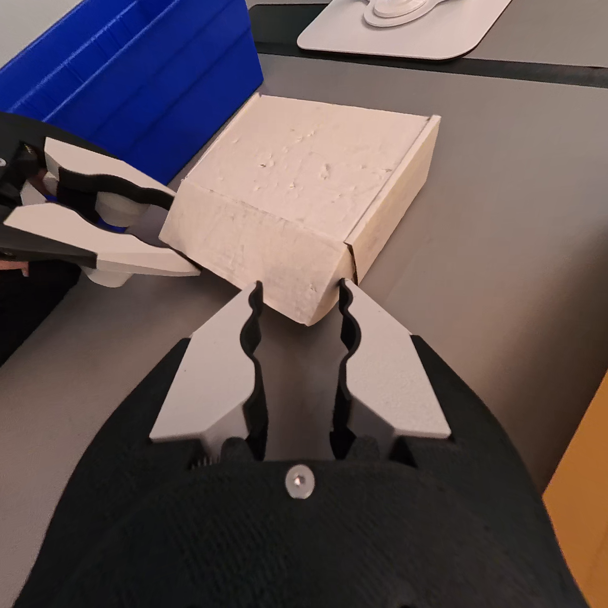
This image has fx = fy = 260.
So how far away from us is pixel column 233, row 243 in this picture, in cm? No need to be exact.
17 cm

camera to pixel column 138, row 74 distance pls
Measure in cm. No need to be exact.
22 cm

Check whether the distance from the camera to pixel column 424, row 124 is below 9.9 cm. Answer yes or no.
no

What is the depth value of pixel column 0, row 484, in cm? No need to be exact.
20 cm

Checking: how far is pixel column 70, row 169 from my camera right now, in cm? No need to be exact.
17 cm

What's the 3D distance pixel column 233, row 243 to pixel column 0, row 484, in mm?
264 mm

